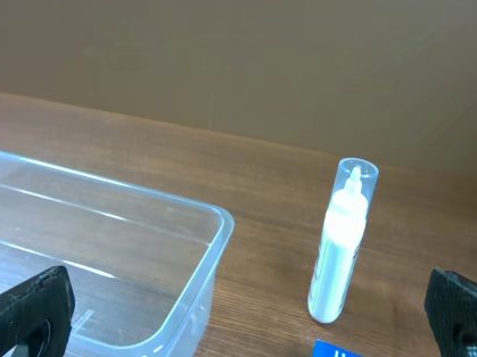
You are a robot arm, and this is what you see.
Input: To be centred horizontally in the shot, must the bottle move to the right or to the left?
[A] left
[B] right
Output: A
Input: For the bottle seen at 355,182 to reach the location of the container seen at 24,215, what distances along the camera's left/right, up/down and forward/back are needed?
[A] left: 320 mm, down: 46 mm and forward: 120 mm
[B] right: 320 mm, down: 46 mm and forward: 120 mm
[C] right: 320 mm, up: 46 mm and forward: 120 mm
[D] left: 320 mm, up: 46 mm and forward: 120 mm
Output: A
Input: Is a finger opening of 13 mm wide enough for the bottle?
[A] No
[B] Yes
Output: A
